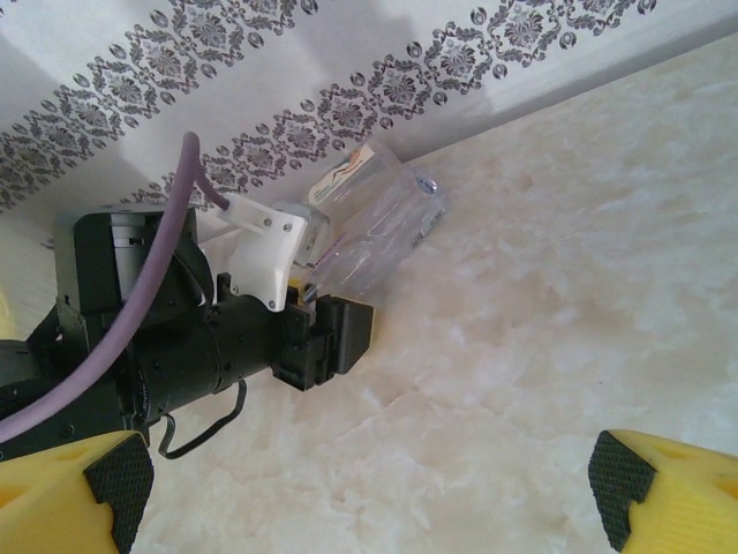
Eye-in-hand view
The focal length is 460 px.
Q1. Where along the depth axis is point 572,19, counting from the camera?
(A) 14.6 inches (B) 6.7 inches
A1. A

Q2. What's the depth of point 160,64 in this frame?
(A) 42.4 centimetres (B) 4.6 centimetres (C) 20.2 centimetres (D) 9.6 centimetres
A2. A

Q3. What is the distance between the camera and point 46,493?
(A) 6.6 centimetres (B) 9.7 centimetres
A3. A

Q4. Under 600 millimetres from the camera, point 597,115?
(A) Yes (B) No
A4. A

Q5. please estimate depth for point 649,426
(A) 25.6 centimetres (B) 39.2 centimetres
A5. A

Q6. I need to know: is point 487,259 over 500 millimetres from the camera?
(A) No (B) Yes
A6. A

